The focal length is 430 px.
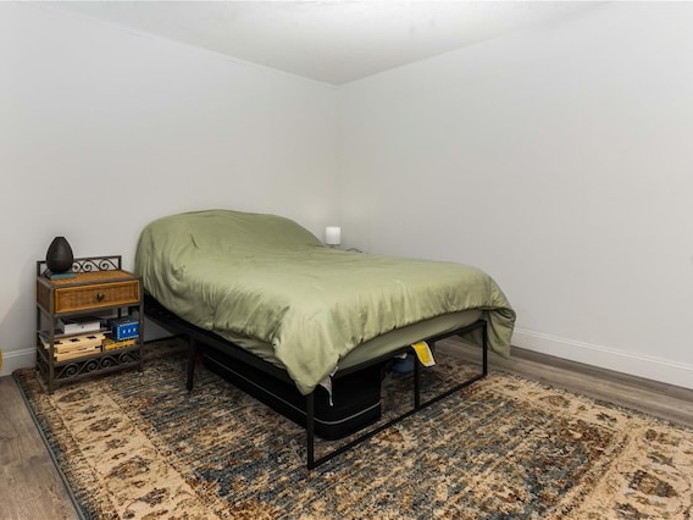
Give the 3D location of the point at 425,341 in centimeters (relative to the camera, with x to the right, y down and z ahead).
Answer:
(41, 43, 229)

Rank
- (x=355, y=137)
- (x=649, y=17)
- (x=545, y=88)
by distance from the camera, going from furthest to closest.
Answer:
1. (x=355, y=137)
2. (x=545, y=88)
3. (x=649, y=17)

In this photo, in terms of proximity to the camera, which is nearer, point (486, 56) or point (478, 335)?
point (478, 335)

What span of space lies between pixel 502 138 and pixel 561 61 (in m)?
0.63

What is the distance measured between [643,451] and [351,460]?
1.29 metres

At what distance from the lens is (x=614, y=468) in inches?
70.7

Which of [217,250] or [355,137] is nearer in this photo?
[217,250]

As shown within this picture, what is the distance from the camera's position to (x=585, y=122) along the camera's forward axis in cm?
294

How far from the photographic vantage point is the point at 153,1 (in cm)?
276

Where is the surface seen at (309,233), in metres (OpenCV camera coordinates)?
(-0.34, -0.24, 3.92)

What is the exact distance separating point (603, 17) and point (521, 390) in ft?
7.95

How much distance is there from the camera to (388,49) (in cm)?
358

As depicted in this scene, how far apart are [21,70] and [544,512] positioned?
12.0 ft

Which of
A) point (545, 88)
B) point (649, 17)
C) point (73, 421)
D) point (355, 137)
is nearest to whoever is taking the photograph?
point (73, 421)

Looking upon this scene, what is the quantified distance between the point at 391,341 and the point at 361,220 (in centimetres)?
254

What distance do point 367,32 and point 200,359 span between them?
2672mm

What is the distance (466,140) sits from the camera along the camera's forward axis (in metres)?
3.60

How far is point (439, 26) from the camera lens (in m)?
3.13

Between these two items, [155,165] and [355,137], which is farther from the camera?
[355,137]

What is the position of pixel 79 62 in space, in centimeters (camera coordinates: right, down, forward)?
(-182, -134, 295)

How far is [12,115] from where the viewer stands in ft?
8.91

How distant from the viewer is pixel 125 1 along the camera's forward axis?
2759 mm

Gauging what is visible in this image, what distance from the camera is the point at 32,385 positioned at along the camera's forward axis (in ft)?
8.40
